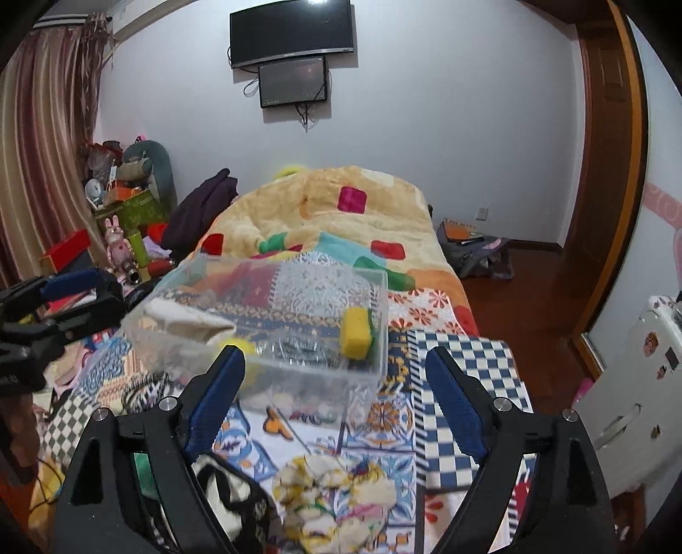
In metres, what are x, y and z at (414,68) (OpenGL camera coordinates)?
(0.470, 1.253, -1.104)

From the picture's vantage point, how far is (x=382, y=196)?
0.805 m

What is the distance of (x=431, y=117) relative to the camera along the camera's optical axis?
1.277 m

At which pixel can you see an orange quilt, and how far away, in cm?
[341,213], 75.4 cm

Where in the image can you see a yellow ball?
(245, 347)

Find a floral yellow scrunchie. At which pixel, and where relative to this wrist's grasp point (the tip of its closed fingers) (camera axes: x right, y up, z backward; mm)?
(337,494), offset (2, -121, -20)

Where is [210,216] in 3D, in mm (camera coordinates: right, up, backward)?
(-444, 240, -859)

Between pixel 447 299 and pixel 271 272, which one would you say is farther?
pixel 447 299

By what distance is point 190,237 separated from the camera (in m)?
0.844

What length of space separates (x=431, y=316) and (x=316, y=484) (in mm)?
336

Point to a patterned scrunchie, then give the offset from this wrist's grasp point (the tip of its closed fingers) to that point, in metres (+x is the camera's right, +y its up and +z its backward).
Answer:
(141, 390), offset (-0.216, -0.084, -0.090)

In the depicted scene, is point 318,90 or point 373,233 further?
point 318,90

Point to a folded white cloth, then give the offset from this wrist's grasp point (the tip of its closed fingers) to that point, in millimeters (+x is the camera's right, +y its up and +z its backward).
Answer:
[188,318], offset (-146, 2, -105)

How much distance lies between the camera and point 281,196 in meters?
0.813

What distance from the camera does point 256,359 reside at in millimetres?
184

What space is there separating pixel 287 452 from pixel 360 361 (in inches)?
4.79

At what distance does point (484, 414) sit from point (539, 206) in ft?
7.116

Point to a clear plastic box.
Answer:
(375, 298)

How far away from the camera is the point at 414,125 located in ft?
4.324

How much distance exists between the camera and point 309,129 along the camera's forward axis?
1388mm

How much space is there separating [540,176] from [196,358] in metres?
2.158

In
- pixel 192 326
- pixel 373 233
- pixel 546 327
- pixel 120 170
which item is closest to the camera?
pixel 192 326

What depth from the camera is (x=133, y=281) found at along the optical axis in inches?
32.83
